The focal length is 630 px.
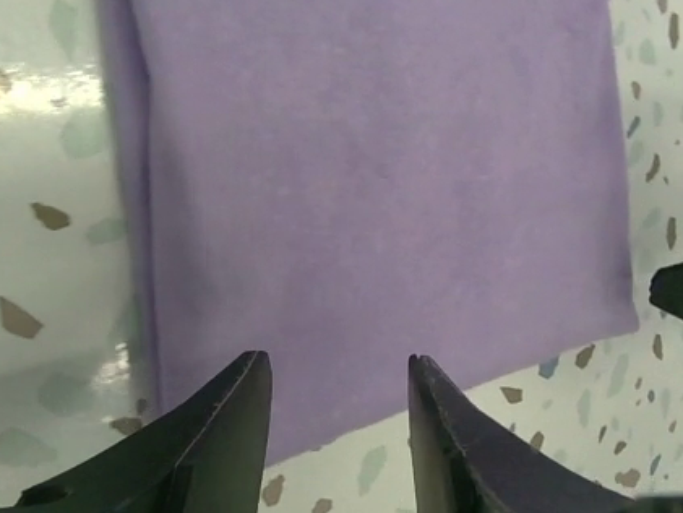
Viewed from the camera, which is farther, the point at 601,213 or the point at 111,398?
the point at 601,213

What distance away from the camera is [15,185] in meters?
0.165

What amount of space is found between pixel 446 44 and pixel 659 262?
0.697ft

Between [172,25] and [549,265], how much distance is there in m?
0.198

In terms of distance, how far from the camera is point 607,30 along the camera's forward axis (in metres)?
0.312

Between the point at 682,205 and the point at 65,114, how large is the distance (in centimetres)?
35.7

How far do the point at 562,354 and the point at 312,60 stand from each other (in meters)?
0.200

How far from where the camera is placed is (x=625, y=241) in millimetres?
333

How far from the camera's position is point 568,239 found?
0.994 ft

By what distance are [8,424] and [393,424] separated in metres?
0.137

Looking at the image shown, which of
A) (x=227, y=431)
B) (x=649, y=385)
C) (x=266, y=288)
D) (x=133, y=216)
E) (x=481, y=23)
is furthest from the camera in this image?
(x=649, y=385)

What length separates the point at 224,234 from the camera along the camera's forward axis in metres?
0.201

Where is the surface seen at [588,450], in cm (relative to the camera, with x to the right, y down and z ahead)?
(13.8, 10.8, 34.4)

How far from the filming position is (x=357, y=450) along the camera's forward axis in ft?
0.797

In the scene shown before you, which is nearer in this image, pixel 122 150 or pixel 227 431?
pixel 227 431

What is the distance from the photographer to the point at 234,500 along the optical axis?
0.345 ft

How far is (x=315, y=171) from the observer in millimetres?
219

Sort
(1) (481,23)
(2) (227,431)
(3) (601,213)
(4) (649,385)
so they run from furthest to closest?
(4) (649,385) → (3) (601,213) → (1) (481,23) → (2) (227,431)

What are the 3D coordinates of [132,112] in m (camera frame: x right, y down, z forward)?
(-0.059, -0.040, 0.181)

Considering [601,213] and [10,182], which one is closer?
[10,182]

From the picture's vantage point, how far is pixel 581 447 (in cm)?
33.9

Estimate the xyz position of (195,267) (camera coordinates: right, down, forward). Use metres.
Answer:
(-0.045, 0.003, 0.196)

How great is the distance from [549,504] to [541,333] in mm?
247
